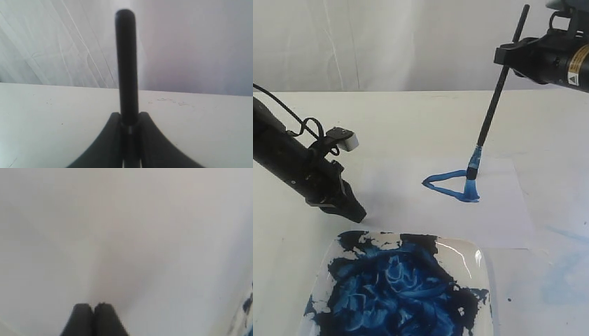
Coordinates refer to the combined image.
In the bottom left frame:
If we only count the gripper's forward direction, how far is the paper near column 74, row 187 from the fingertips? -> ~3.5 cm.
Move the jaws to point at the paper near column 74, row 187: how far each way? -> Left: 0.7 cm, up: 4.1 cm.
